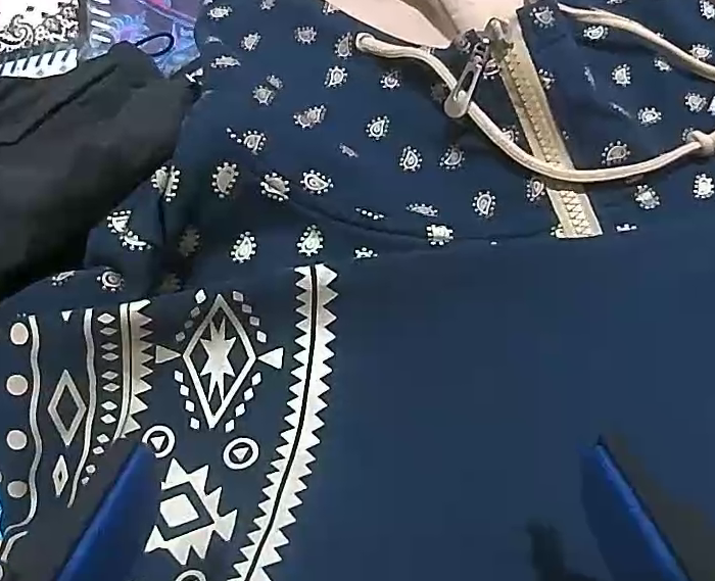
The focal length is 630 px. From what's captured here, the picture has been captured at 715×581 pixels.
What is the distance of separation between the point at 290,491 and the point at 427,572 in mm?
49

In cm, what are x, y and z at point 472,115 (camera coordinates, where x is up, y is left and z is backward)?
(6.9, -4.5, -23.9)

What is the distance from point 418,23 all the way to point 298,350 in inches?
6.42

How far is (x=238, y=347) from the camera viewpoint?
209 millimetres

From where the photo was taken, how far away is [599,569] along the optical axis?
0.147 metres

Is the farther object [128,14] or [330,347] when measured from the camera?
[128,14]

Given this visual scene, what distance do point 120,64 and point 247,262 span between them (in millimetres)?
161

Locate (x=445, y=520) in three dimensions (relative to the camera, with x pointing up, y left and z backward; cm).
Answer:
(-6.7, -2.6, -17.4)

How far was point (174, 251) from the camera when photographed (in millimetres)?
217

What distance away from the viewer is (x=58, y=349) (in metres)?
0.194

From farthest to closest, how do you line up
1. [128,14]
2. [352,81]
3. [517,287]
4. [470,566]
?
[128,14], [352,81], [517,287], [470,566]

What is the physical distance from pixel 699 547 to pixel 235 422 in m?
0.156

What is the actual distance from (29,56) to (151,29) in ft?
0.290

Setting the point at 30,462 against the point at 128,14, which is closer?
the point at 30,462

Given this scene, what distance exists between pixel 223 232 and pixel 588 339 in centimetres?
13.9

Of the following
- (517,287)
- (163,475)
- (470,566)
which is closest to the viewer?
(470,566)

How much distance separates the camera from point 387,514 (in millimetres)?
179

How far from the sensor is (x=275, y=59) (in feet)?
0.908

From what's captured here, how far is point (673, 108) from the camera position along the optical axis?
0.242 m

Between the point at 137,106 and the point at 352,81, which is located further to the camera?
the point at 352,81

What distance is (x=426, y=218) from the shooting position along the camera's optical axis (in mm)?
240

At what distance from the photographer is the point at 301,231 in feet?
0.775

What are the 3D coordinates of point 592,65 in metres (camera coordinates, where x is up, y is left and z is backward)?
(0.099, -0.103, -0.250)
